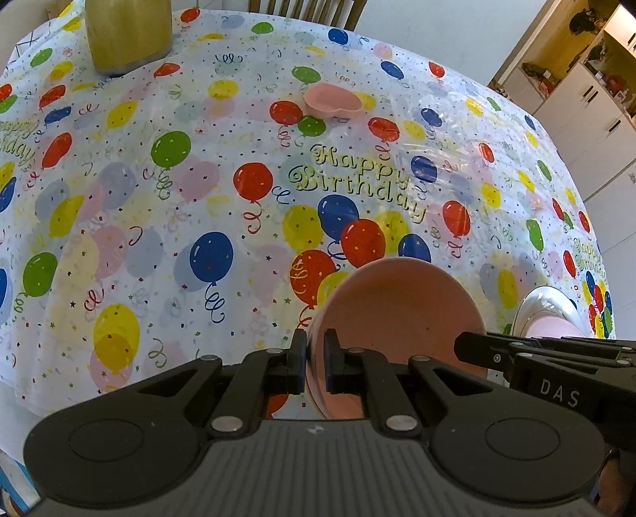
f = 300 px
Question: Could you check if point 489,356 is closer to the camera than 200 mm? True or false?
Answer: true

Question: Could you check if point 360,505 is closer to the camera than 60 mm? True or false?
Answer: true

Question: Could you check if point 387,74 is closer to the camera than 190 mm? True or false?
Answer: false

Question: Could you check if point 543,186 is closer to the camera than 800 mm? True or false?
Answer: true

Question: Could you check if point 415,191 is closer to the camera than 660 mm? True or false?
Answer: true

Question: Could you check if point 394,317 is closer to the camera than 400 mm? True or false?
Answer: true

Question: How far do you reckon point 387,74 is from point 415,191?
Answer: ~269 mm

